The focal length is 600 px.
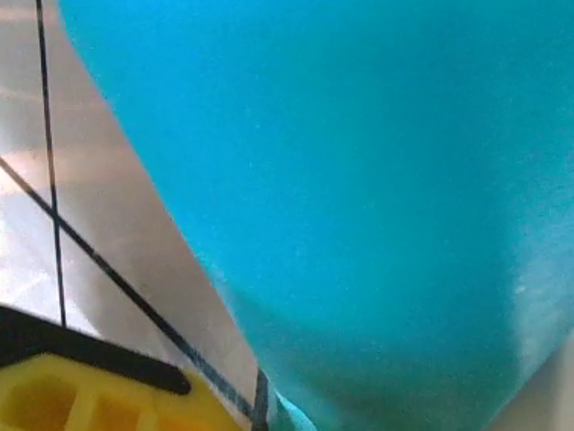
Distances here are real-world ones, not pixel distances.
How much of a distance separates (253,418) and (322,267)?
0.058 metres

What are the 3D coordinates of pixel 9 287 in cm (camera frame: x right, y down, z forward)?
(-10.8, 2.8, 24.2)

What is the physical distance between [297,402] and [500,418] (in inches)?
1.21

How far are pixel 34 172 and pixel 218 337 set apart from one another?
0.326 ft

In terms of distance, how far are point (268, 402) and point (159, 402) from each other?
0.77 inches

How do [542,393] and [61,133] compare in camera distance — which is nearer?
[542,393]

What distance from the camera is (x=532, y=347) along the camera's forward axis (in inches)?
2.45

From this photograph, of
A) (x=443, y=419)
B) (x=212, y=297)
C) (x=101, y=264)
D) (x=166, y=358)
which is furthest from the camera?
(x=101, y=264)

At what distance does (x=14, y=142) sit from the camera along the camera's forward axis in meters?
0.197

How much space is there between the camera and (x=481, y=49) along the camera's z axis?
50 mm

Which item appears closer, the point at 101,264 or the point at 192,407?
the point at 192,407

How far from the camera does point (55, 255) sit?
18.9cm

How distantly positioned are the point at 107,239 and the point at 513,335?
0.378ft

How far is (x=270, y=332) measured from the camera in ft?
0.260

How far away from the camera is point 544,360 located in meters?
0.063

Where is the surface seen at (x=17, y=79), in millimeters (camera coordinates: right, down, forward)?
(-77, -38, 182)

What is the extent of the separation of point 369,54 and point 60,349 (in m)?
0.078

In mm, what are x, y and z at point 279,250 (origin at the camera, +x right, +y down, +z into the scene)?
(-1, 4, 70)

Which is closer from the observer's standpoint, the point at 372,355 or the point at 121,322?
the point at 372,355

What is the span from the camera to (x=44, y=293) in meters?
0.206

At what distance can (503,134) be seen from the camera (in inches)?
2.04

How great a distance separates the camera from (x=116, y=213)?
146 millimetres

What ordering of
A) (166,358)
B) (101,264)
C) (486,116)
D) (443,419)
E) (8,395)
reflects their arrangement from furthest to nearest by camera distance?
1. (101,264)
2. (166,358)
3. (8,395)
4. (443,419)
5. (486,116)
